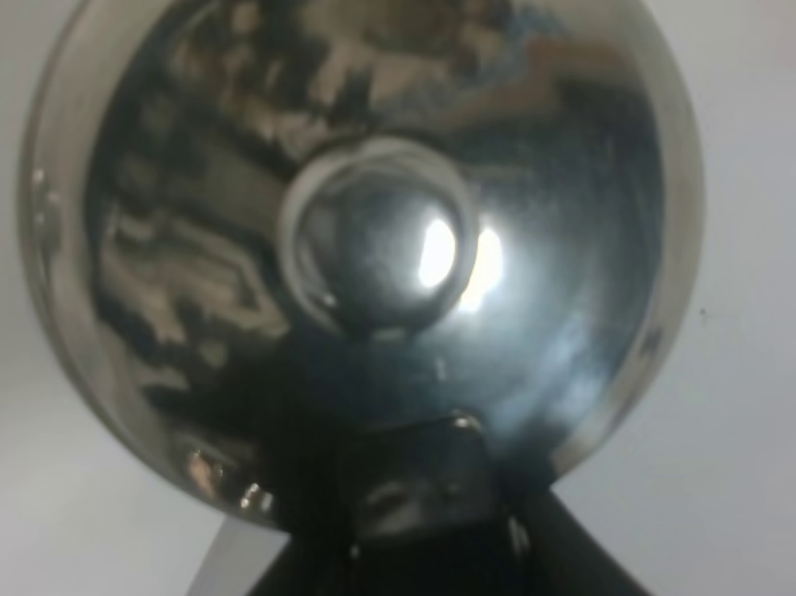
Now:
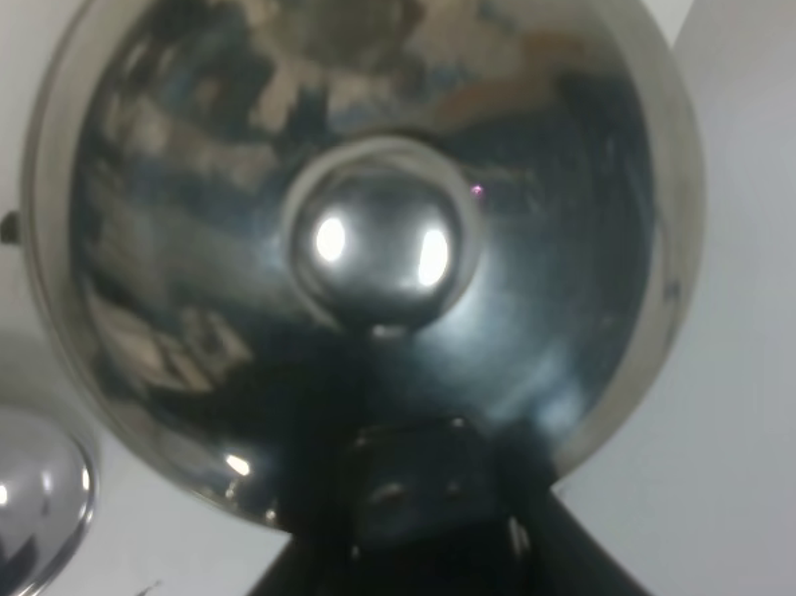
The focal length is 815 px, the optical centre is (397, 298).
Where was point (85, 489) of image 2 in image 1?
out of view
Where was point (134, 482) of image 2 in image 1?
out of view
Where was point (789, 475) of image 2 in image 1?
[624, 471]
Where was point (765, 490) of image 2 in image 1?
[594, 490]
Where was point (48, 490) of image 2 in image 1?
out of view
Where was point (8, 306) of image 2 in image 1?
out of view
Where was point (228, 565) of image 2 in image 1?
out of view
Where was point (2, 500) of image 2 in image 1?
out of view
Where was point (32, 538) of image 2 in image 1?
out of view
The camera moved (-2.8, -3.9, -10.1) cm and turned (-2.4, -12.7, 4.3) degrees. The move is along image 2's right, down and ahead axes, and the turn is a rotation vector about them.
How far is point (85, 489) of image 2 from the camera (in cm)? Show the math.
Same point in image 1: out of view, so can't triangulate
Depth by eye ≈ 24.7 cm
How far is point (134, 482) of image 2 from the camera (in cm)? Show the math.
Same point in image 1: out of view, so can't triangulate
Depth by eye ≈ 25.9 cm
